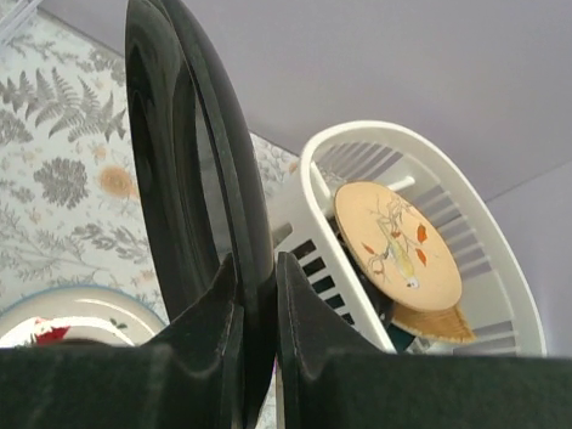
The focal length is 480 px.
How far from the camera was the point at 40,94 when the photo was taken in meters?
0.54

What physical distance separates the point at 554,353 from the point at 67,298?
0.59 m

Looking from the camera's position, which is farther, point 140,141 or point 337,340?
point 140,141

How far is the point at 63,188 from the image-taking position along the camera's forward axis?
0.51 m

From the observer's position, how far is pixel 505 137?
0.70 meters

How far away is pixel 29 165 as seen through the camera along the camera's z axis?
1.643 feet

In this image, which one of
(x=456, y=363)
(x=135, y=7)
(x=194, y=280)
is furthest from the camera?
(x=194, y=280)

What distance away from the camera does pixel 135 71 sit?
0.19 metres

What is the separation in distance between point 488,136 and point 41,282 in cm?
61.7

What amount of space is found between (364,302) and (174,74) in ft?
1.18

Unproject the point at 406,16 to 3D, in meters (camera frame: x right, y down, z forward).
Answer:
(0.144, -0.237, 0.568)

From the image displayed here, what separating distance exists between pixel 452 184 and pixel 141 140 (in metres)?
0.58

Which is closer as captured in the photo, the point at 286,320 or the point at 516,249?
the point at 286,320

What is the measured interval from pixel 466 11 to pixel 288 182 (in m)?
0.29

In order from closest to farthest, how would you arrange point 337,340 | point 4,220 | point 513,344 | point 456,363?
point 456,363 → point 337,340 → point 4,220 → point 513,344

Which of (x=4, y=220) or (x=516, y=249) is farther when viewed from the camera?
(x=516, y=249)

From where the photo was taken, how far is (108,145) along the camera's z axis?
0.57 metres

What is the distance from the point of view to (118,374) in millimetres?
33

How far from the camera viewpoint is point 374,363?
3.4 cm

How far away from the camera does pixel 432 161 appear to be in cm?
69.2

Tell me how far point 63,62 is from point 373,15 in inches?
15.20

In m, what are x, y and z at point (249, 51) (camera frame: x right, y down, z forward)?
(-0.049, -0.218, 0.632)

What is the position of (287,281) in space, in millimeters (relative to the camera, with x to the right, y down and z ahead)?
(0, 16, 114)
